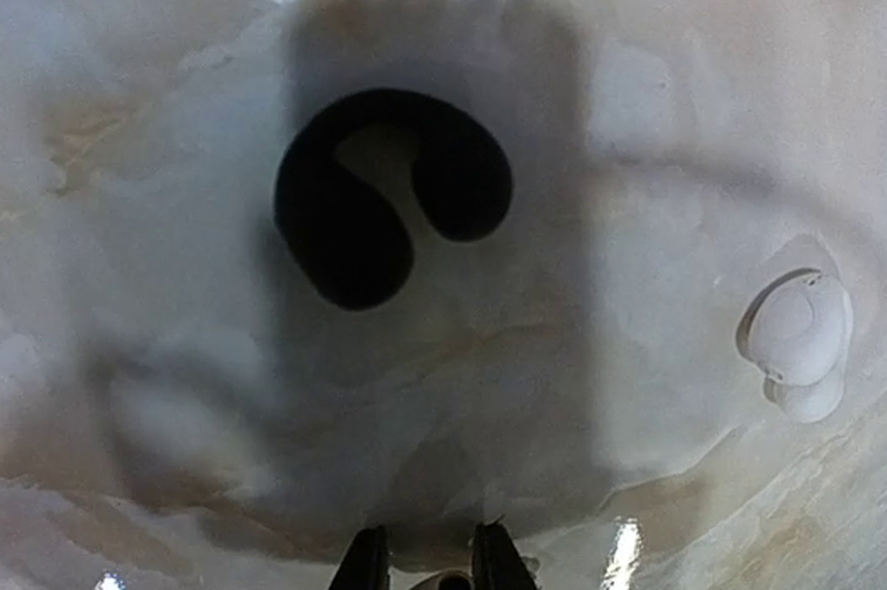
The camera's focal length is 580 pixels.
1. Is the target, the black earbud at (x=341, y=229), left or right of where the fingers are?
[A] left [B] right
A
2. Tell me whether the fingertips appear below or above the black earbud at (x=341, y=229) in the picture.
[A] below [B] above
A
